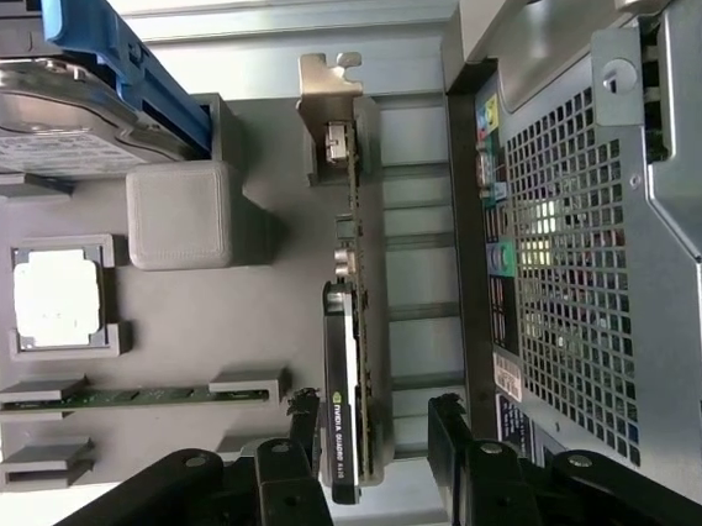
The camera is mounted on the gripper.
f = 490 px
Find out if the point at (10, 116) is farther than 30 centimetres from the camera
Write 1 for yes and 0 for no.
0

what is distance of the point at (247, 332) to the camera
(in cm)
27.1 centimetres

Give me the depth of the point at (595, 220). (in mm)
150 millimetres

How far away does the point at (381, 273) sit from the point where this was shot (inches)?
10.7 inches

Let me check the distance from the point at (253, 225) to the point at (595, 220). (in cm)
12.6 centimetres

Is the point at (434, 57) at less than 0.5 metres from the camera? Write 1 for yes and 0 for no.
1

